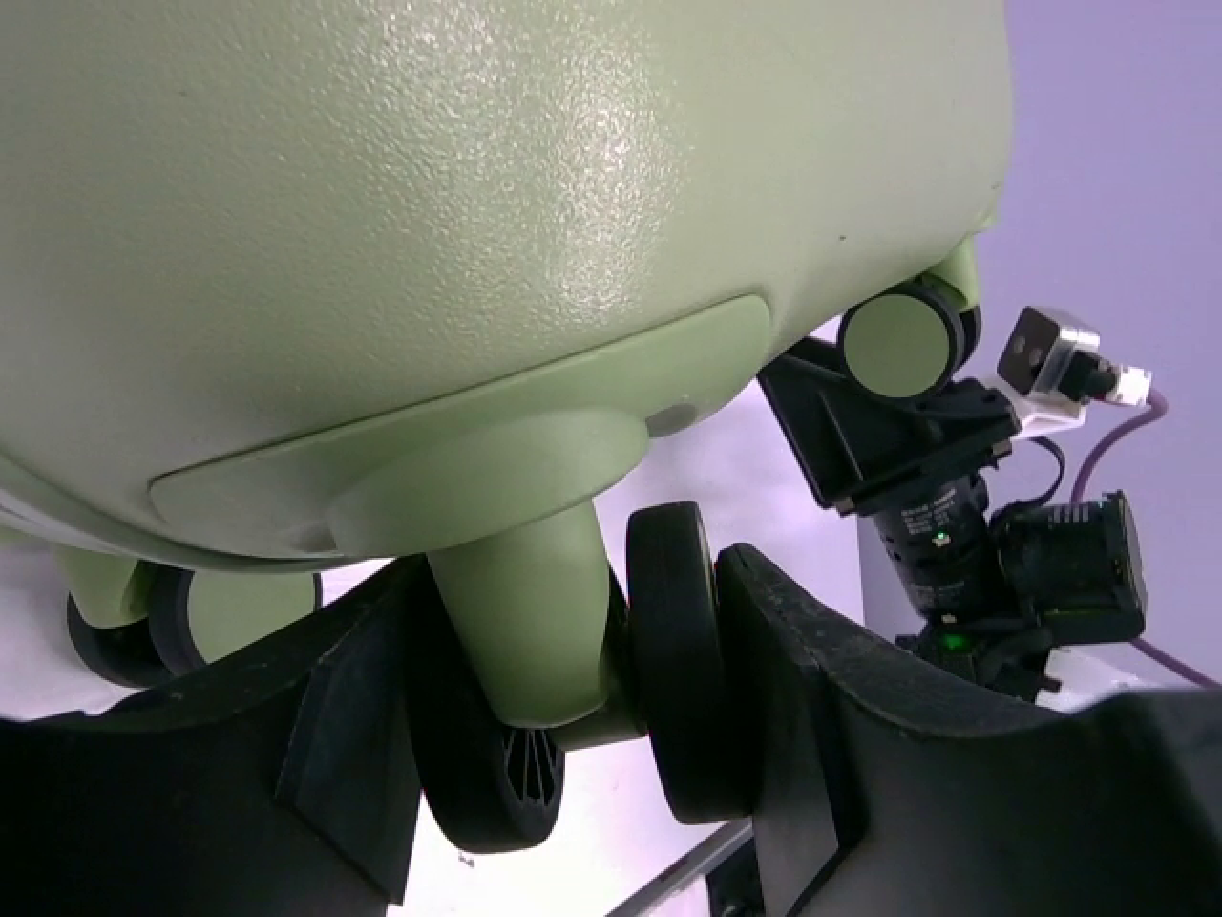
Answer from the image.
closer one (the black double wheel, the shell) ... The shell.
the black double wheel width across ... 14 millimeters.
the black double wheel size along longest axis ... 51 millimeters.
